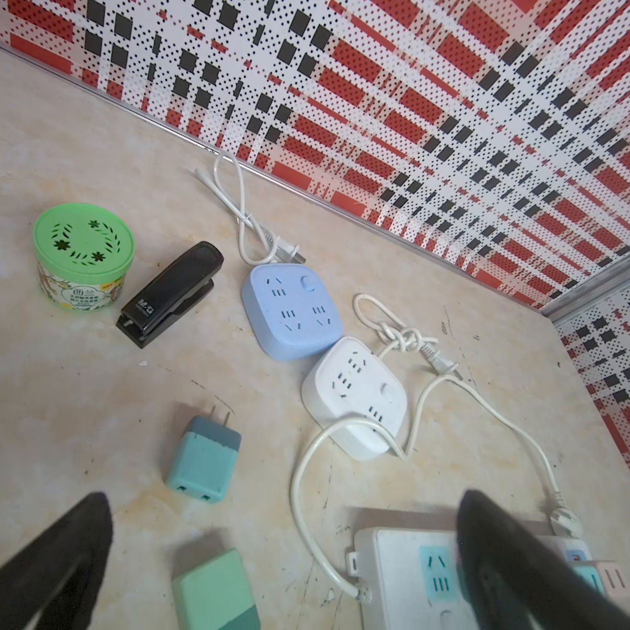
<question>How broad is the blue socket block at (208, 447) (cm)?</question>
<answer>From the image, the width of the blue socket block at (208, 447) is estimated at 4.2 centimetres.</answer>
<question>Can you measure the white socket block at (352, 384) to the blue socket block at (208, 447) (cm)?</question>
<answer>Measured in 3D, the distance from the white socket block at (352, 384) to the blue socket block at (208, 447) is 15.8 centimetres.</answer>
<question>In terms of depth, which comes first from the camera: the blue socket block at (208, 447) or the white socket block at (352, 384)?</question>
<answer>Between the blue socket block at (208, 447) and the white socket block at (352, 384), the one more in the foreground is the blue socket block.</answer>
